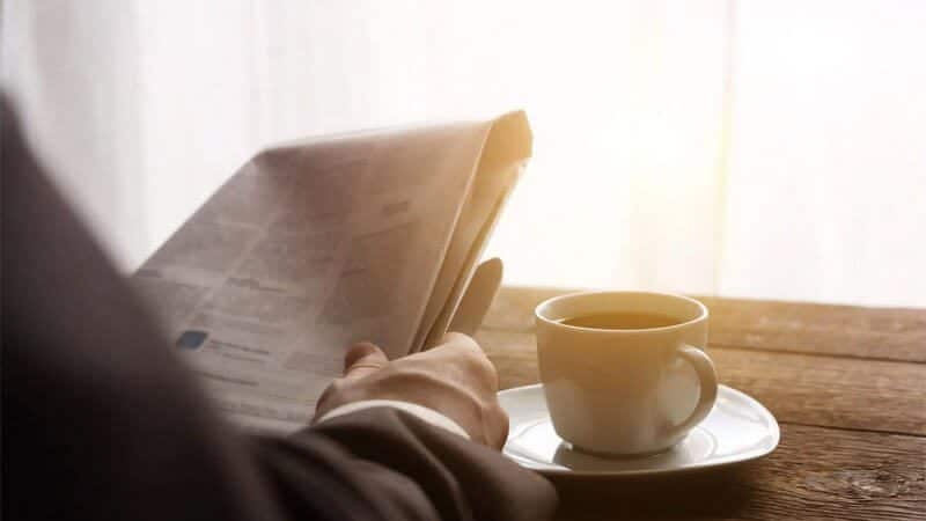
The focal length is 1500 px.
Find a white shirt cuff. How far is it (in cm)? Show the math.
Location: (401, 406)
Edges: (325, 412), (465, 431)
Size in pixels = √((465 - 325)² + (431 - 412)²) = 141 px
Physical size ≈ 6.8 cm
Depth = focal length · physical size / size in pixels = 1500 · 6.8 / 141 = 72.3 cm
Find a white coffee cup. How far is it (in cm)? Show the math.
Location: (625, 373)
Edges: (537, 354), (715, 389)
Size in pixels = √((715 - 537)² + (389 - 354)²) = 181 px
Physical size ≈ 9.7 cm
Depth = focal length · physical size / size in pixels = 1500 · 9.7 / 181 = 80.4 cm
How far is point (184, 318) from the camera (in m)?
0.90
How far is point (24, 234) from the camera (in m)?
0.48
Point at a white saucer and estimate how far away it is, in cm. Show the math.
Location: (693, 452)
Edges: (506, 442), (779, 435)
Size in pixels = √((779 - 506)² + (442 - 435)²) = 273 px
Physical size ≈ 15.2 cm
Depth = focal length · physical size / size in pixels = 1500 · 15.2 / 273 = 83.5 cm
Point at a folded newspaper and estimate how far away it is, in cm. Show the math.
Location: (331, 258)
Edges: (178, 349), (529, 133)
Size in pixels = √((529 - 178)² + (349 - 133)²) = 412 px
Physical size ≈ 25.0 cm
Depth = focal length · physical size / size in pixels = 1500 · 25.0 / 412 = 91.0 cm
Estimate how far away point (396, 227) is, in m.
0.91
